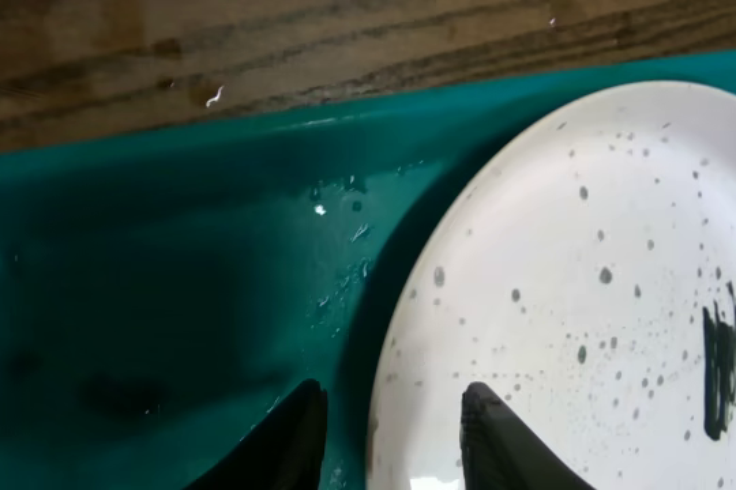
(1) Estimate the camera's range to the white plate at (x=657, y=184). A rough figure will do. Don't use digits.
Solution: one hundred forty millimetres
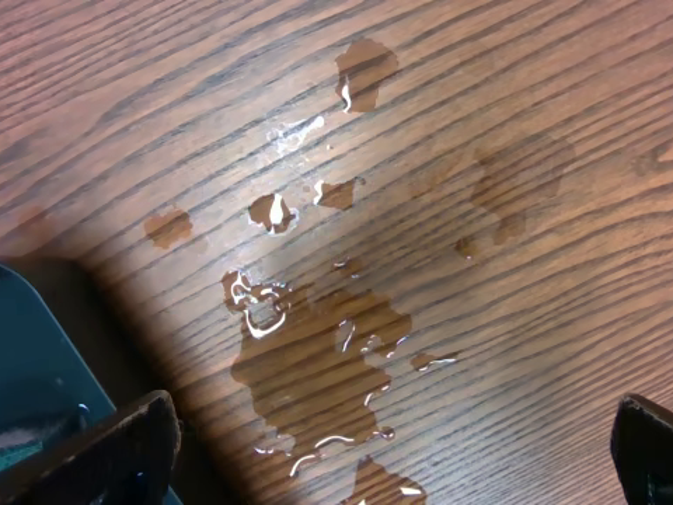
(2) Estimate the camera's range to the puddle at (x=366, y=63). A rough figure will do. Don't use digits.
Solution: one hundred eighty-eight millimetres
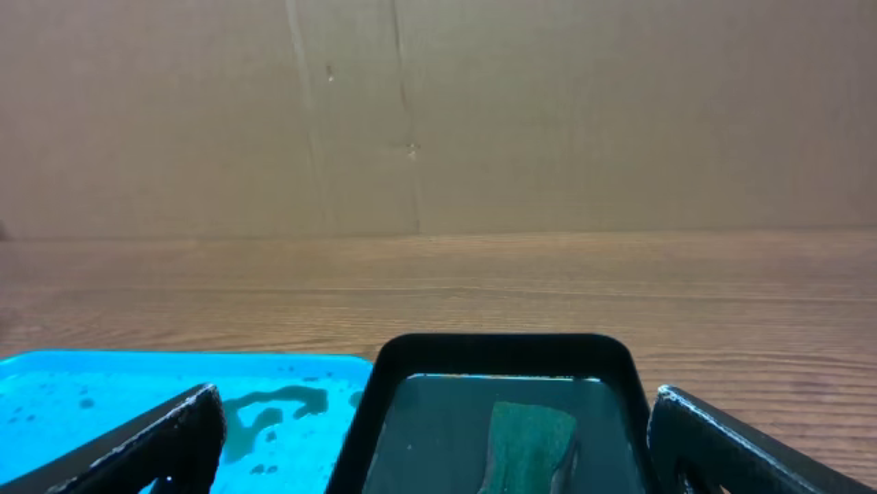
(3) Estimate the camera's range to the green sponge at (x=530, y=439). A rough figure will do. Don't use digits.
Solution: three hundred six millimetres
